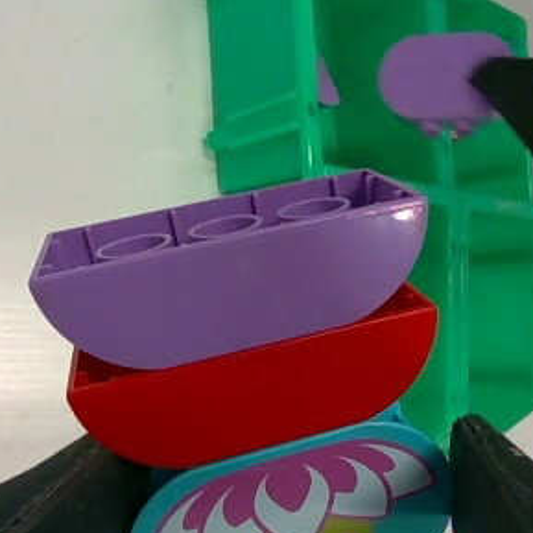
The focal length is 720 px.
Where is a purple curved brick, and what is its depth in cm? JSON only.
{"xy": [425, 71], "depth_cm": 32.5}
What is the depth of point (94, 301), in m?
0.105
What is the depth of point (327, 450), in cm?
12.6
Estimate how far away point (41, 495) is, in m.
0.100
